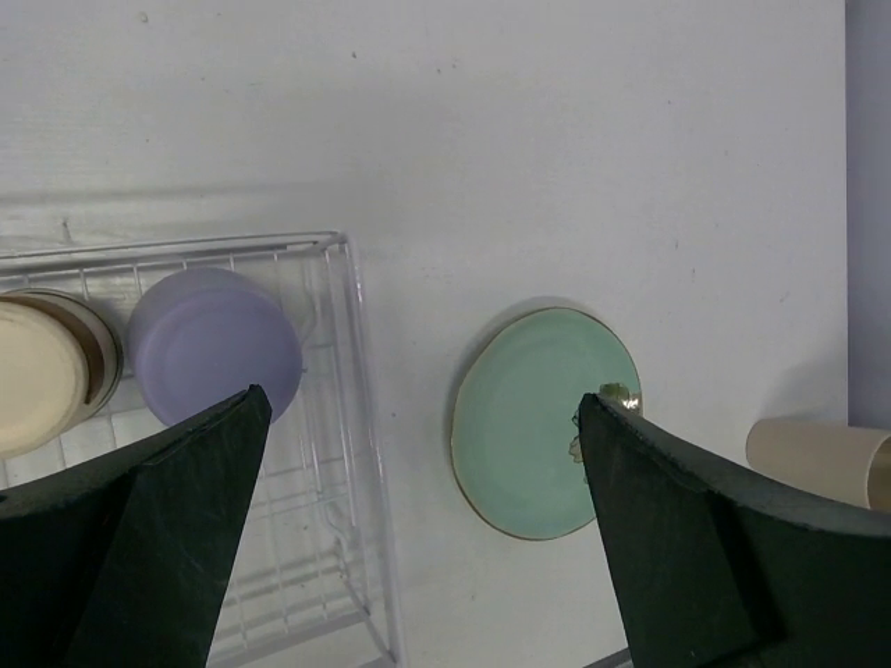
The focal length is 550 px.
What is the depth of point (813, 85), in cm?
62.5
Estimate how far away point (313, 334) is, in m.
0.398
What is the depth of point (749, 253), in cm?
59.4
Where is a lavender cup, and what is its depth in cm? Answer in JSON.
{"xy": [216, 341], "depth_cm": 20.8}
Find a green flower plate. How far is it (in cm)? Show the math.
Position in the image: (543, 425)
Opposite edges: (496, 528), (580, 311)
Size in pixels = √((580 - 496)² + (528 - 311)²) = 233 px
True size ≈ 19.7 cm
Distance = focal length · true size / size in pixels = 550 · 19.7 / 233 = 46.5 cm
